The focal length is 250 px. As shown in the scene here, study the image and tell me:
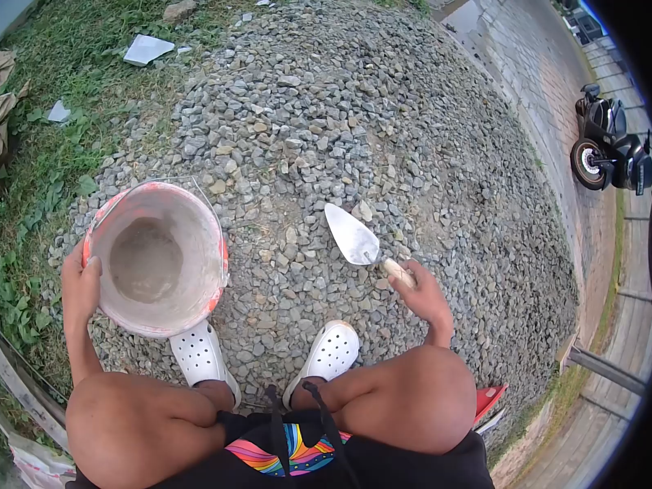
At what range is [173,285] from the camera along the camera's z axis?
1.495ft

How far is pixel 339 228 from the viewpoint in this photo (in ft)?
1.77

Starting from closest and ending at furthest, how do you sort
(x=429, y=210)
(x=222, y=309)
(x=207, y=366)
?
(x=207, y=366) < (x=222, y=309) < (x=429, y=210)

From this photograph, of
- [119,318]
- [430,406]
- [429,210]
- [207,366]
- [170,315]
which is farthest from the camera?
[429,210]

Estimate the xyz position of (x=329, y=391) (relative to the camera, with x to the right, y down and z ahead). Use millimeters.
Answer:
(11, 196, 293)

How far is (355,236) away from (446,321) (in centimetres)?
26.4

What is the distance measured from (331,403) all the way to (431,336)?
20.7cm

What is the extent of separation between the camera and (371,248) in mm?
541

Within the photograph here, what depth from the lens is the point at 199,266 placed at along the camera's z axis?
1.443ft

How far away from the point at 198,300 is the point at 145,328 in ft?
0.39

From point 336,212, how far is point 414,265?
208 millimetres

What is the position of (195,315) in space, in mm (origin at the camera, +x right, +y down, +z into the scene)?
(-212, 119, 361)

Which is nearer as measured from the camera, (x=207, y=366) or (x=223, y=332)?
(x=207, y=366)

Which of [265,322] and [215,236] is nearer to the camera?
[215,236]

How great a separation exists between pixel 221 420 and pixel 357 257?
1.314 feet

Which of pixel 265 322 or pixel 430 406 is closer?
pixel 430 406

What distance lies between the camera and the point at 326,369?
50.7cm

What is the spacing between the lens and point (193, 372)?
42.4 cm

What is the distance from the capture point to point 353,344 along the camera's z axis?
556 millimetres

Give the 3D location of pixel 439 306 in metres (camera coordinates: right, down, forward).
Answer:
(0.194, 0.102, 0.383)

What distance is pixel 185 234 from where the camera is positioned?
44.1cm

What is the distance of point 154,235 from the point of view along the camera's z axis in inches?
17.48

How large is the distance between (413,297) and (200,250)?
15.81 inches
